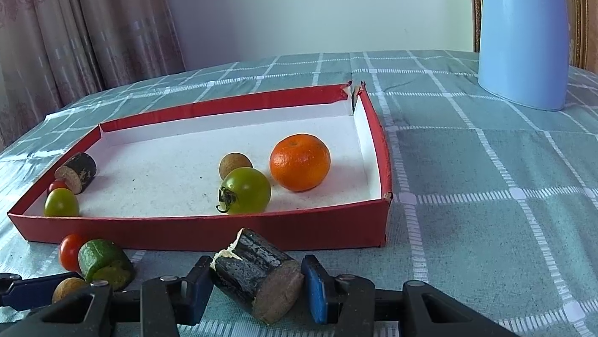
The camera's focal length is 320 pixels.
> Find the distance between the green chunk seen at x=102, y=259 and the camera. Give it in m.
0.171 meters from the camera.
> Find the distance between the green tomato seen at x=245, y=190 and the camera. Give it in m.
0.198 meters from the camera.
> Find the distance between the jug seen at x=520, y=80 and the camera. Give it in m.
0.282 meters from the camera.
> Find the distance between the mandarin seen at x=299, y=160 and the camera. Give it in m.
0.217 meters from the camera.
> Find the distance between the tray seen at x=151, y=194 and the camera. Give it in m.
0.265 meters from the camera.
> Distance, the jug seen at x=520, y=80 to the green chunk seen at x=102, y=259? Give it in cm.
Around 47.8 centimeters, point to point.
